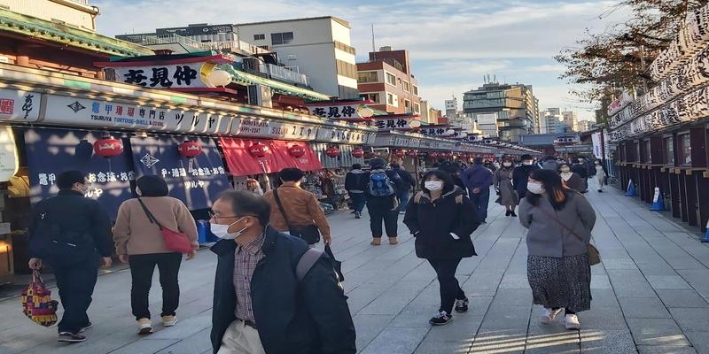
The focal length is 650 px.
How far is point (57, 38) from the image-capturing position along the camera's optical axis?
11.6m

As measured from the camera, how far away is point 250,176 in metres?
17.8

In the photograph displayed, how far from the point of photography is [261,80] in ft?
63.5

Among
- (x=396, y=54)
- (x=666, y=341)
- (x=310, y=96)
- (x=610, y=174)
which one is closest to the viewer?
(x=666, y=341)

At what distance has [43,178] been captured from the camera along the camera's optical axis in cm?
971

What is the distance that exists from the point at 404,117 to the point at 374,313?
22.3 m

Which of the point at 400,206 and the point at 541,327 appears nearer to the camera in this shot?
the point at 541,327

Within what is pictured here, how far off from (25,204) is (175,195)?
9.25 feet

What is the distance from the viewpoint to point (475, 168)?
16.2 metres

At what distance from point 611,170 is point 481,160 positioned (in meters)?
25.6

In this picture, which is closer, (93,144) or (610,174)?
(93,144)

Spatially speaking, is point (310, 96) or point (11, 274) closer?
point (11, 274)

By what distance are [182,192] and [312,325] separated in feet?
35.3

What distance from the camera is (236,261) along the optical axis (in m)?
3.23

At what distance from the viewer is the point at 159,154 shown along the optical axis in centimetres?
1280

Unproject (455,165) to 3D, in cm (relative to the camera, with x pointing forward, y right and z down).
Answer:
(1348, 210, -23)

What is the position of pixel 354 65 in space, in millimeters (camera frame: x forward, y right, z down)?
(51625, 35, -8890)

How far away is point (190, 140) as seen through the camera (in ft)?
46.2

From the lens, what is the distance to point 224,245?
3.25 m

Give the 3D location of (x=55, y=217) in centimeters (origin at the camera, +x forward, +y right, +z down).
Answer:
(632, -291, 39)

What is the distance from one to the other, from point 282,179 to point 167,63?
4.76 m

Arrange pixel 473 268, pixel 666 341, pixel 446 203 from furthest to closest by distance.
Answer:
pixel 473 268
pixel 446 203
pixel 666 341

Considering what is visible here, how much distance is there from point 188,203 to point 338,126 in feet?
35.0
